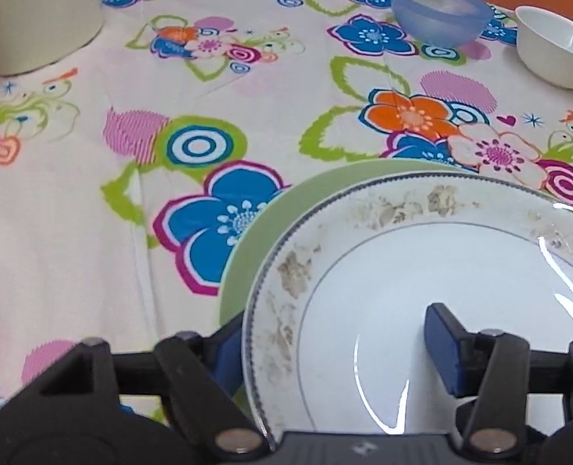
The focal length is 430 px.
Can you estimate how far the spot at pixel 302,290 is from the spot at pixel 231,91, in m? 0.183
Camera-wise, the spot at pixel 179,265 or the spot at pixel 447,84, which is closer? spot at pixel 179,265
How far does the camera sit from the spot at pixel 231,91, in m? 0.283
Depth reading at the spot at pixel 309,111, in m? 0.274
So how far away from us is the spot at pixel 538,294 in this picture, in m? 0.158
